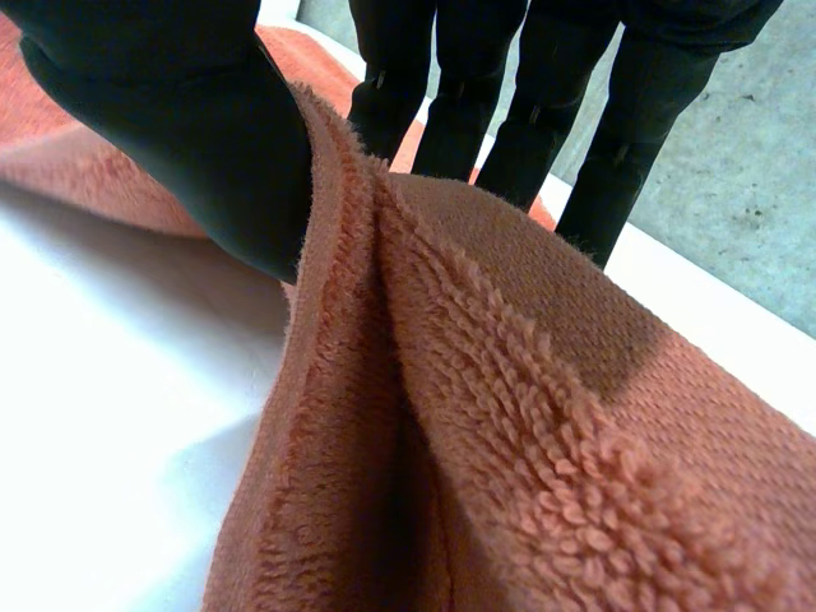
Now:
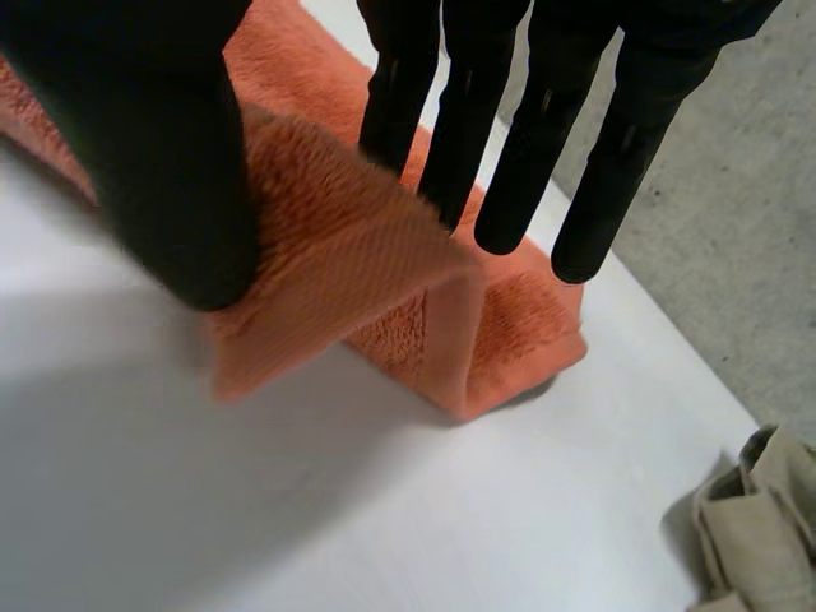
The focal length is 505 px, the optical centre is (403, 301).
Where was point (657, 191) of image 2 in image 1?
[757, 212]
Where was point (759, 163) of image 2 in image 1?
out of view
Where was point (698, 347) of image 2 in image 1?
out of view
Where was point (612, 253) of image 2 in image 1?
[725, 285]
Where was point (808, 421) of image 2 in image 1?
out of view
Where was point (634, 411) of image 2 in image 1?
out of view
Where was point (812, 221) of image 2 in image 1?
out of view
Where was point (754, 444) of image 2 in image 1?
out of view
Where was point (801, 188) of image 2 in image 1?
out of view
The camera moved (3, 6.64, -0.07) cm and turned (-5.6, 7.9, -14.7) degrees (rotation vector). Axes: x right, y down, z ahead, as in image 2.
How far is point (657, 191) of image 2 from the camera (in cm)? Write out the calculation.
Match in image 1: (757, 212)
Lens distortion: small
With the camera's turn undone = (757, 212) rotated by (5.6, -7.9, 14.7) degrees = (682, 249)
Parallax in y = 249 - 191 = 58 px
Pixels from centre = 249 - 301 = -52 px
Depth = (focal length · move down - pixels from centre · move ahead) / parallax = (505 · 6.64 - (-52) · (-0.07)) / 58 = (3353.2 - 3.64) / 58 = 3349.56 / 58 = 57.8 cm
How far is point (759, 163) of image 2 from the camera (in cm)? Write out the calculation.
Match in image 1: out of view, so can't triangulate
Depth by eye ≈ 51.1 cm
